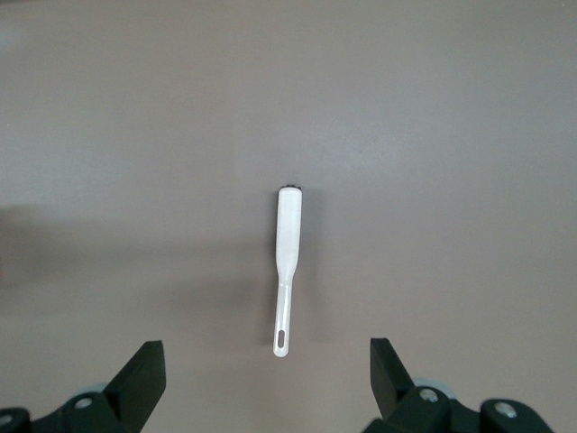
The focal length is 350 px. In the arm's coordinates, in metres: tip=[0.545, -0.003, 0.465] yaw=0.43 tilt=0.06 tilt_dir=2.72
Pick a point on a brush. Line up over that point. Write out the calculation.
Brush: pixel (288, 235)
Going straight down, the gripper lands at: (292, 236)
Offset right in the picture ≈ -0.005 m
Offset up in the picture ≈ 0.000 m
Picture right, in the arm's axes = (cos(yaw), sin(yaw)) = (cos(0.43), sin(0.43)) = (0.909, 0.417)
Picture up, in the arm's axes = (-sin(yaw), cos(yaw)) = (-0.417, 0.909)
Move = offset right × picture right + offset up × picture up = -0.005 × (0.909, 0.417) + 0.000 × (-0.417, 0.909) = (-0.005, -0.002) m
Target = tip + move = (0.545, -0.003) + (-0.005, -0.002) = (0.540, -0.005) m
Distance to move = √((-0.005)² + (-0.002)²) = 0.005 m
Already lined up (within 0.02 m)? 0.005 < 0.02, so yes
